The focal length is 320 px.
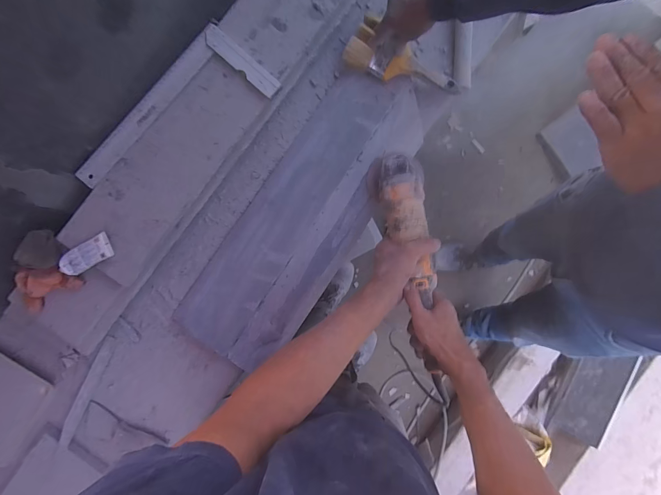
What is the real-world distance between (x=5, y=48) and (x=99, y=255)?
0.991 feet

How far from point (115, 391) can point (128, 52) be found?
2.062 feet

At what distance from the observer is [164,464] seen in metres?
0.226

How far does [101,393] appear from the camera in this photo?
63.3 cm

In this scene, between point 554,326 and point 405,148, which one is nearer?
point 405,148

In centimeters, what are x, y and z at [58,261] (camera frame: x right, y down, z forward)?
(-47.0, 2.4, 54.5)

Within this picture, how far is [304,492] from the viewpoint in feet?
0.824

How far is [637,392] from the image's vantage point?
3.974 ft

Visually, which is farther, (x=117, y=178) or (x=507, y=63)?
(x=507, y=63)

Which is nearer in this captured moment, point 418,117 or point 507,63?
point 418,117

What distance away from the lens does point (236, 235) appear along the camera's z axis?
62.4 cm

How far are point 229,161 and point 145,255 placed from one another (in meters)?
0.227

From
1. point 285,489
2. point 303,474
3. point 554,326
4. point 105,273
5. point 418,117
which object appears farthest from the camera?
point 554,326

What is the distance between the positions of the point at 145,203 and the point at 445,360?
55.2 centimetres

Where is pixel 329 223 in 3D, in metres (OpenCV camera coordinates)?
(-0.001, -0.048, 0.616)

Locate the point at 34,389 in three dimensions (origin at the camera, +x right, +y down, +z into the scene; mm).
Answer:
(-589, 283, 628)

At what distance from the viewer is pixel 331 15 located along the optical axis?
1.921 feet

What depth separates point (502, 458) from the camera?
35.1 cm

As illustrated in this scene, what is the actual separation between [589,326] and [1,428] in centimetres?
116.4

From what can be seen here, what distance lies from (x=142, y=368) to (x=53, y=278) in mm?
237

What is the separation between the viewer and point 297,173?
630 mm

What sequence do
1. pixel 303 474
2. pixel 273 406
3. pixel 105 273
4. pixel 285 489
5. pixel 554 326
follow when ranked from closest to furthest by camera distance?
pixel 285 489
pixel 303 474
pixel 273 406
pixel 105 273
pixel 554 326

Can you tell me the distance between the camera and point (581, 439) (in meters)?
1.217
